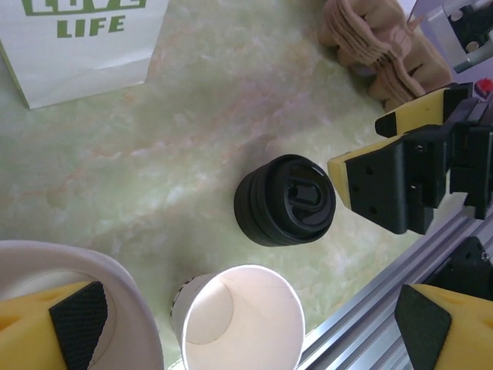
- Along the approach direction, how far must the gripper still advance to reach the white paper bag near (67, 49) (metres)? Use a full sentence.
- In the pointing direction, the distance still to close between the jaws and the white paper bag near (67, 49) is 0.167 m.
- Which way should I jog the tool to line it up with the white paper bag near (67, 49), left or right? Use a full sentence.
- The white paper bag near (67, 49) lies to the gripper's left.
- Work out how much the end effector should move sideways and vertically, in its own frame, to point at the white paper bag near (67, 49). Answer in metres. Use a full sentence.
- In the gripper's own frame, pointing the fingers straight at the white paper bag near (67, 49) calls for a shift of 0.135 m left and 0.052 m up.
